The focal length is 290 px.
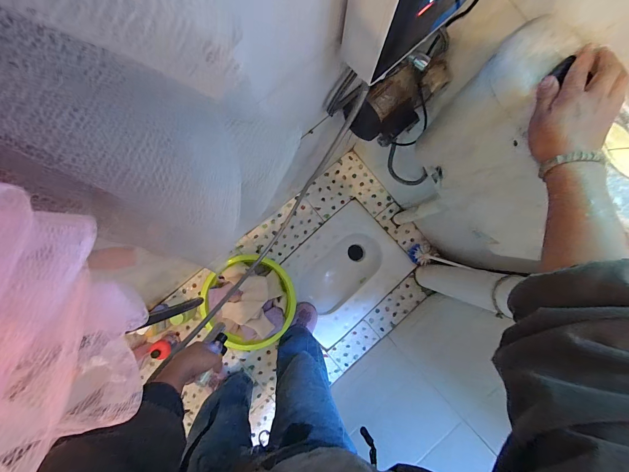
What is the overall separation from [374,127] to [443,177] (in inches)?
7.32

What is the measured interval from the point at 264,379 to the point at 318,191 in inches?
32.83

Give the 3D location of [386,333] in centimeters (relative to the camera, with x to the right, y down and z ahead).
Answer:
(31.2, 42.6, 125.7)

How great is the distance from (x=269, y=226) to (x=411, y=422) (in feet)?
2.802

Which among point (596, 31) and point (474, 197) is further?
point (474, 197)

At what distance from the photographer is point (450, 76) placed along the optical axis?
1.855 ft

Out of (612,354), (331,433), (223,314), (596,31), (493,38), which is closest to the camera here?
(612,354)

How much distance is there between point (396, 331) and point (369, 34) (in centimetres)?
114.2

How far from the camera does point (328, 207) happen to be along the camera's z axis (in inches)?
50.37

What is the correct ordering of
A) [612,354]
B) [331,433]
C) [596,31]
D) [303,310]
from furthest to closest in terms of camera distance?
[303,310] > [331,433] > [596,31] > [612,354]

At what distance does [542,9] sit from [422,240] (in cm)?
94.7

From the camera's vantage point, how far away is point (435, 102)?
68.2 cm

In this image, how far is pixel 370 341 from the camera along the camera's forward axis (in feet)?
4.122

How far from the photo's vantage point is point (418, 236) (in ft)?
4.154

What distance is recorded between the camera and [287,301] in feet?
3.760

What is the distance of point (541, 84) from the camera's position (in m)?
0.351

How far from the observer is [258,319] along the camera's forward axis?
108.8 cm

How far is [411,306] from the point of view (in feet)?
4.173

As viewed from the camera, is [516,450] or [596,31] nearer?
[516,450]

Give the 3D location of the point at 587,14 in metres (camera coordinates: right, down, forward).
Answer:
(0.331, -0.268, 0.350)

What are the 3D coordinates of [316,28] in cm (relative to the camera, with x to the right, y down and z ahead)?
(0.2, -24.9, 34.7)

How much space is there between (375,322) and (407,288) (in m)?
0.203

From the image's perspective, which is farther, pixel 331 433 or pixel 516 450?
pixel 331 433
